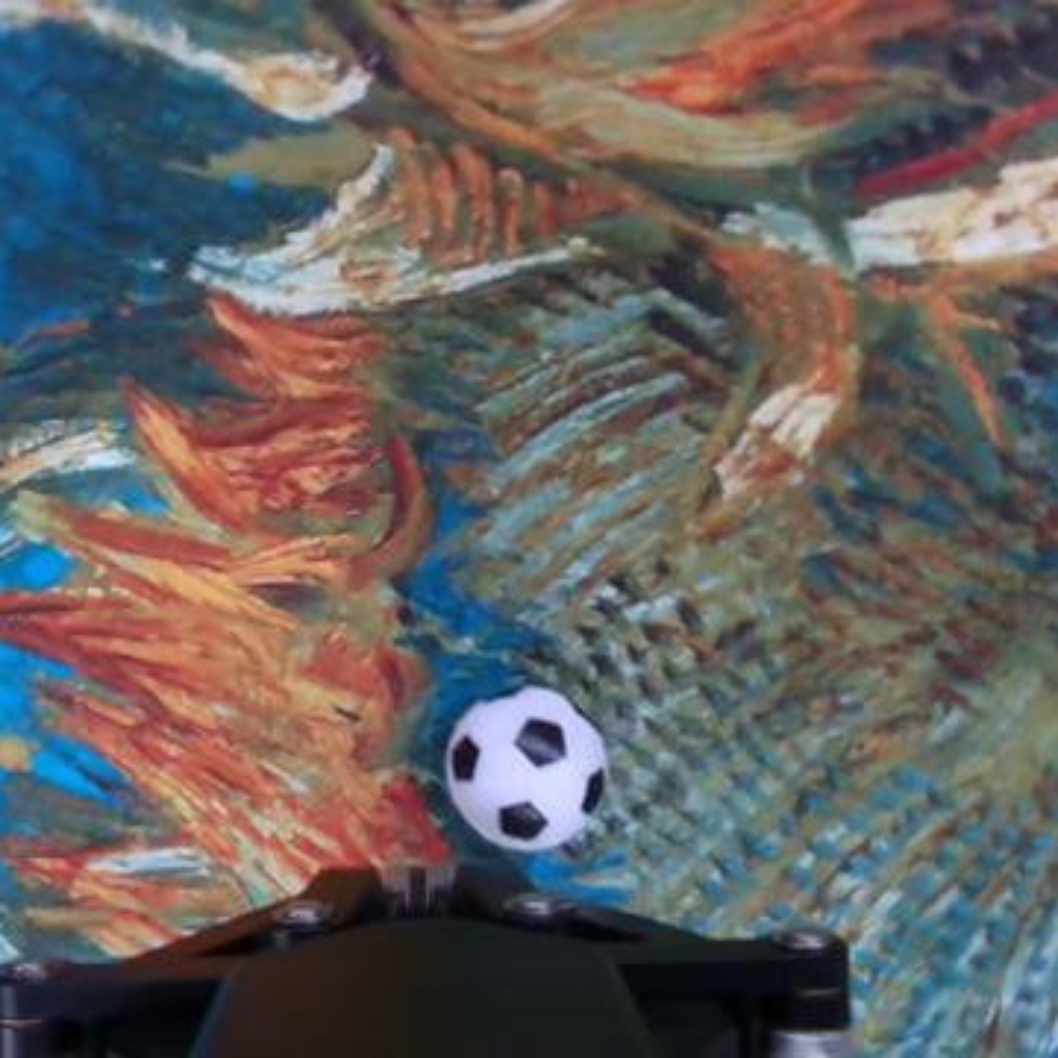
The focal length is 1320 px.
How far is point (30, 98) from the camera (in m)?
0.300
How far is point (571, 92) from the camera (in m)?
0.297
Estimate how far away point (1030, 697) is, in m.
0.310
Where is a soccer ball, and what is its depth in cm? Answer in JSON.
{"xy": [527, 771], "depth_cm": 27.6}
